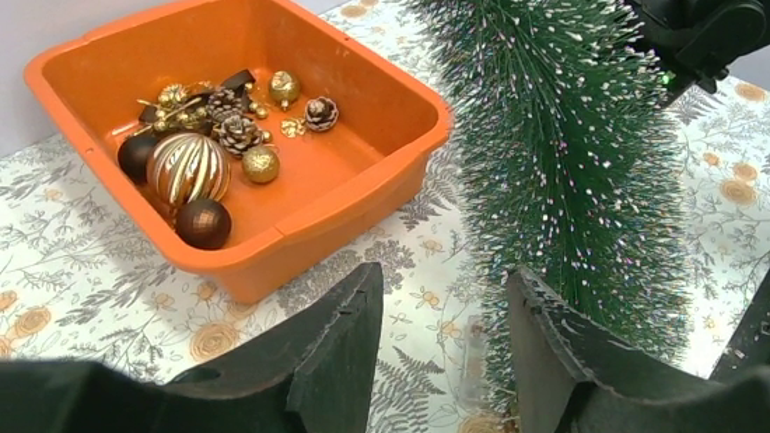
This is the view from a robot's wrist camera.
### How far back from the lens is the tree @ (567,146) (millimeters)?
It's roughly 198 mm from the lens.

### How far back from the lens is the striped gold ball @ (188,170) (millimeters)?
It's roughly 506 mm from the lens.

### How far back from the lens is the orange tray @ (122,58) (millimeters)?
It's roughly 601 mm from the lens.

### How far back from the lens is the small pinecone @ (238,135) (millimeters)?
It's roughly 580 mm from the lens.

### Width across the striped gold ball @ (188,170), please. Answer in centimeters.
Close to 7.4 cm.

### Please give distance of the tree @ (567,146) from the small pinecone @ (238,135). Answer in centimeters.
I get 46.9 cm.

